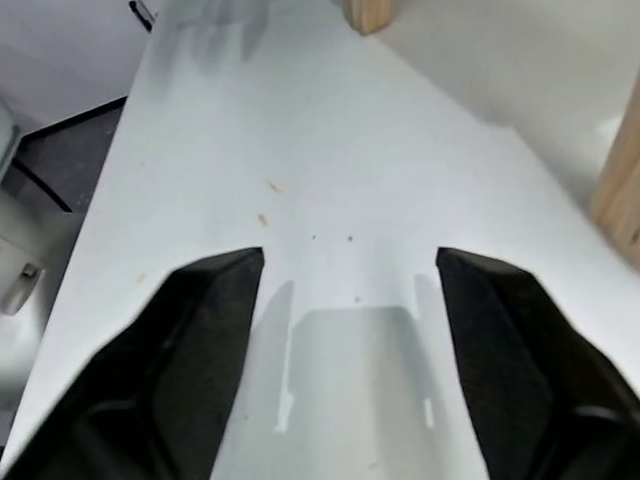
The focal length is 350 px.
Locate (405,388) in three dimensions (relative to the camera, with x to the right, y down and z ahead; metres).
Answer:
(0.025, 0.044, 0.103)

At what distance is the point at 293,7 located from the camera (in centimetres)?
27.0

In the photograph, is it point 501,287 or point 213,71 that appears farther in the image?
point 213,71

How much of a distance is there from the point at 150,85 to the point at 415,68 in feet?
0.651

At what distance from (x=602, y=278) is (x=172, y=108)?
251mm

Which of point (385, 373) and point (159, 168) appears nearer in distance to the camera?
point (385, 373)

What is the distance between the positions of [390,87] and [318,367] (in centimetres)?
14.4

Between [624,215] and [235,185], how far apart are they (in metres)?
0.155

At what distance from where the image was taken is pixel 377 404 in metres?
0.103

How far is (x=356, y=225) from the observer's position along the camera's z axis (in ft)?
0.463

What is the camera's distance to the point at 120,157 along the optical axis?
0.229m

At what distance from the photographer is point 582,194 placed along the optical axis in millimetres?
119

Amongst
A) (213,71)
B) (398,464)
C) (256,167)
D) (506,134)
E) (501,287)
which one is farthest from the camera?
(213,71)

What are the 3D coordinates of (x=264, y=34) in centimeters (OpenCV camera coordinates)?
(-3.9, -14.7, 26.0)

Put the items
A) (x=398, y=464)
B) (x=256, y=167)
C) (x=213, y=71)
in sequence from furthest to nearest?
1. (x=213, y=71)
2. (x=256, y=167)
3. (x=398, y=464)

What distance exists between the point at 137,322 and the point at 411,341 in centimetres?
7.8

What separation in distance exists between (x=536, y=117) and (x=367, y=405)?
131mm

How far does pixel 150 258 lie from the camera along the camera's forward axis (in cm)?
16.9

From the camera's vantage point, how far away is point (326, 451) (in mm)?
100

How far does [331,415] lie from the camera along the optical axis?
0.105 meters

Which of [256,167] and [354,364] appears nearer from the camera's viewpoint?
[354,364]

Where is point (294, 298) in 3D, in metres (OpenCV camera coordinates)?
(-0.009, 0.022, 0.132)

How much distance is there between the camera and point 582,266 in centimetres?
10.6
